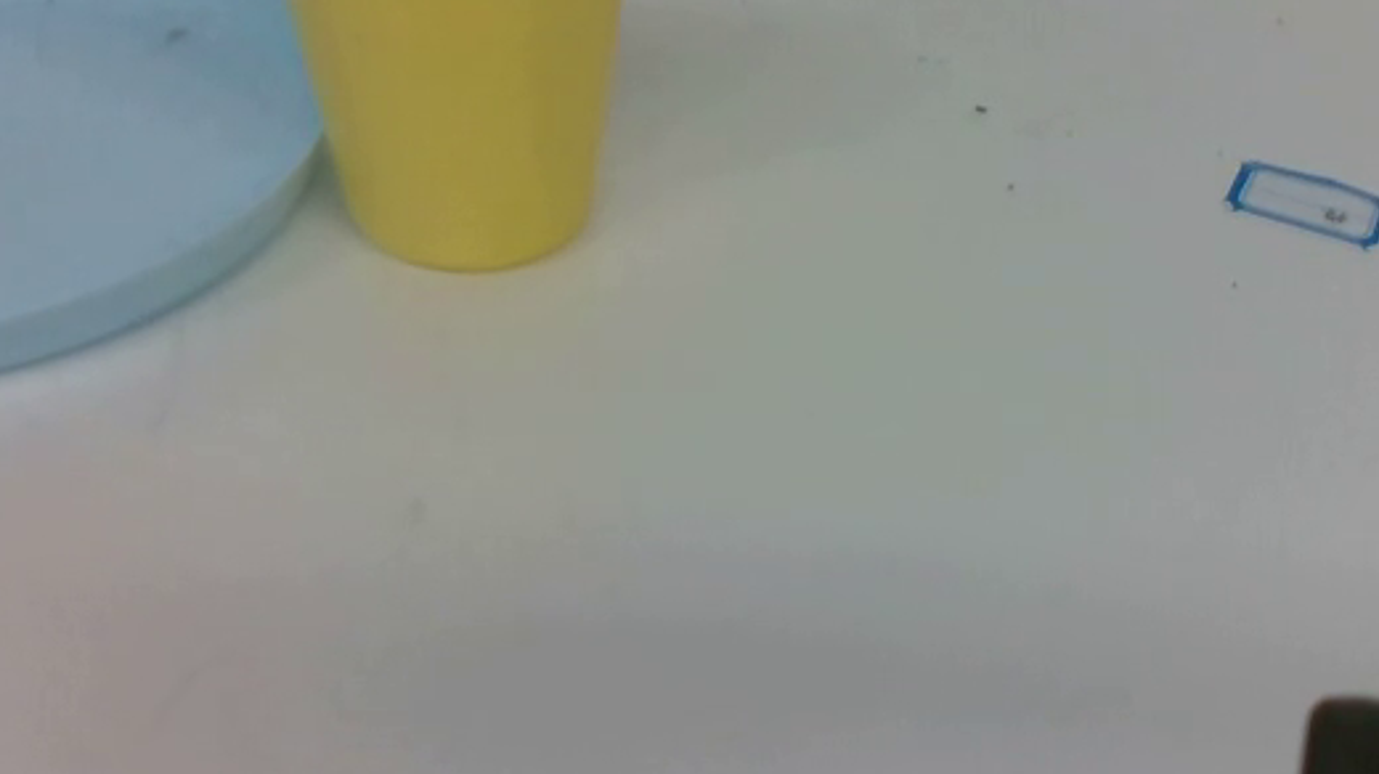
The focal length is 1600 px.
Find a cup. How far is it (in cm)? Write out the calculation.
Position in the image: (452, 33)
Edges: (300, 38), (616, 38)
Apparent span = 616 - 300 = 316 px
Physical span ≈ 6.8 cm
Distance = focal length * physical span / apparent span = 1600 * 6.8 / 316 = 34.4 cm
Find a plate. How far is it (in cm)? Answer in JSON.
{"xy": [75, 141], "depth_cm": 40.3}
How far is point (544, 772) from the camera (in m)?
0.280
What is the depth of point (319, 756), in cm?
27.9
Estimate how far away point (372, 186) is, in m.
0.361
